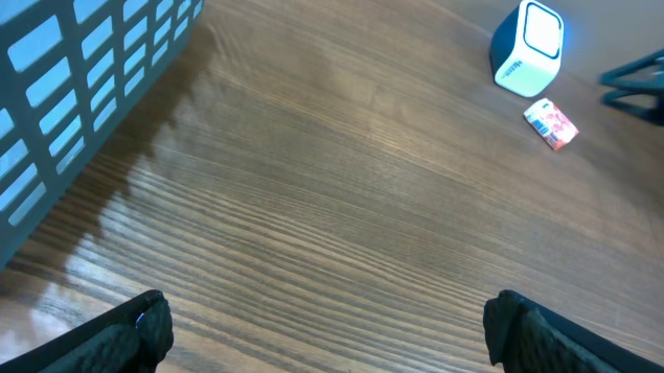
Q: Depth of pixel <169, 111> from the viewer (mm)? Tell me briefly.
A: 307 millimeters or so.
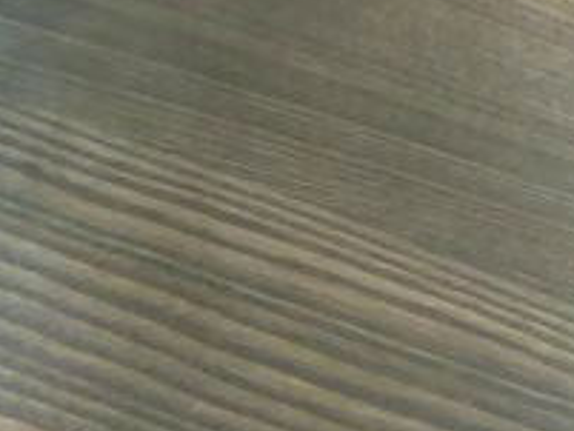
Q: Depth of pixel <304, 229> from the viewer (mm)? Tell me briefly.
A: 301 millimeters or so.
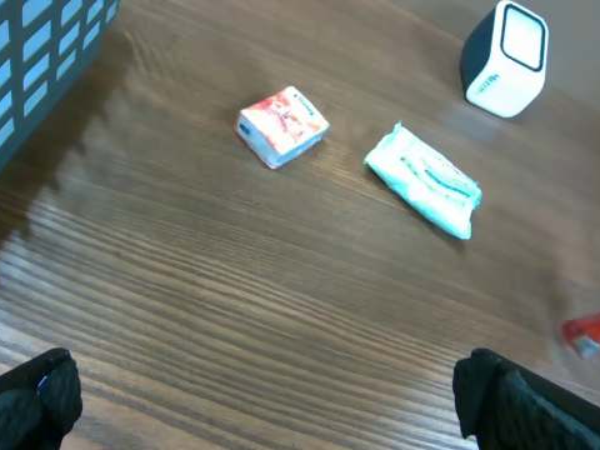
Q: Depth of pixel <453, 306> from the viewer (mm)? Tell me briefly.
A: 372 millimeters or so.
